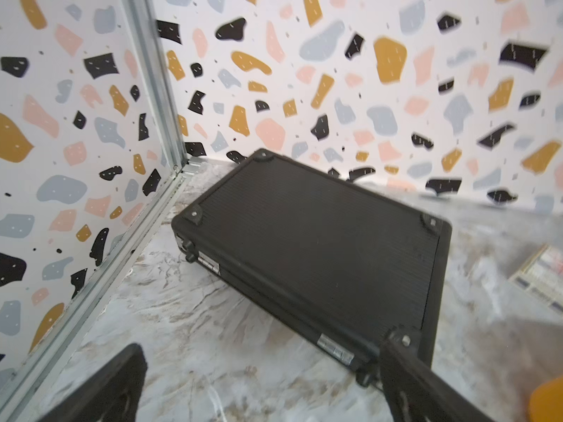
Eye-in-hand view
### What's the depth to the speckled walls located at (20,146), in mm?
Approx. 230 mm.

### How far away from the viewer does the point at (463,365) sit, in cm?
Approx. 25.9 cm.

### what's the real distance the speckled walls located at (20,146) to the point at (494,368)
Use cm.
Approx. 54.0 cm.

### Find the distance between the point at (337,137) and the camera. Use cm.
Approx. 44.4 cm.

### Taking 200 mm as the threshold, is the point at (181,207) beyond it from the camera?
Yep.

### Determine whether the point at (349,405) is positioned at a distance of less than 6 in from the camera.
Nope.

